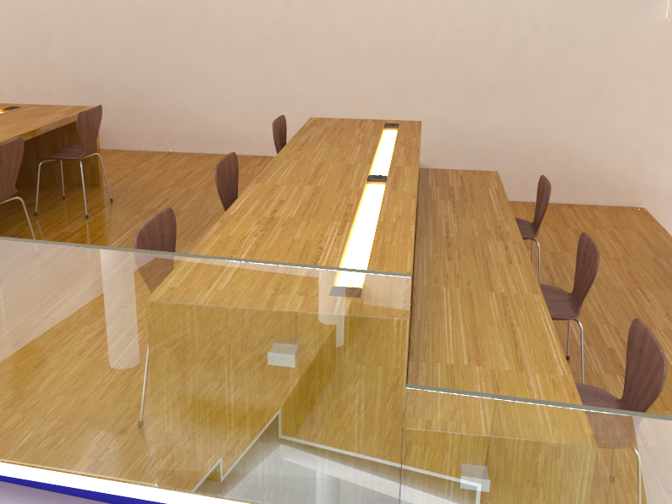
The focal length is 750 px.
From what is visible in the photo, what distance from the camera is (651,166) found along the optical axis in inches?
251

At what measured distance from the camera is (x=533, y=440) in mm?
2008

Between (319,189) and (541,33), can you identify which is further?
(541,33)

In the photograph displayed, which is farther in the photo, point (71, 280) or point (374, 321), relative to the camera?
point (71, 280)

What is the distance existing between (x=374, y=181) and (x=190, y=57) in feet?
11.7

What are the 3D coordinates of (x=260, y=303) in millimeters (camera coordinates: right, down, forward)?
(-206, 139, 2034)

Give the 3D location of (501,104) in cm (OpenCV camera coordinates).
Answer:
(139, -124, 634)

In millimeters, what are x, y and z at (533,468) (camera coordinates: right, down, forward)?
(524, 573, 2035)

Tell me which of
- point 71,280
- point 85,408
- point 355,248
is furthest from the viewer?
point 355,248

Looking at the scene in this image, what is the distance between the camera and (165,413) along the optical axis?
7.27 ft

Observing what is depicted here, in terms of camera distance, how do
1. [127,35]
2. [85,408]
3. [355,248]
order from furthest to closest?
[127,35] → [355,248] → [85,408]

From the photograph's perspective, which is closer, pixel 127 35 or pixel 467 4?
pixel 467 4

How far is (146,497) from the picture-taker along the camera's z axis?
7.65ft

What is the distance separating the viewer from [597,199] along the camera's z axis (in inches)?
257

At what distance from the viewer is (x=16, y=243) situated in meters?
2.12

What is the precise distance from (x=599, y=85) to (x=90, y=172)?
4130 mm

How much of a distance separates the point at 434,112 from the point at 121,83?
281cm

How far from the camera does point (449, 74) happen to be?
631 cm

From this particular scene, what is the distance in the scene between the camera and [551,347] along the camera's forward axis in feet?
8.62

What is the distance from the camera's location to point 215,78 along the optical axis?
258 inches

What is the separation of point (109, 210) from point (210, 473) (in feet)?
10.4

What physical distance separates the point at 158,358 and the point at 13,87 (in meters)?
5.56

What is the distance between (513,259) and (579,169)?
3331mm
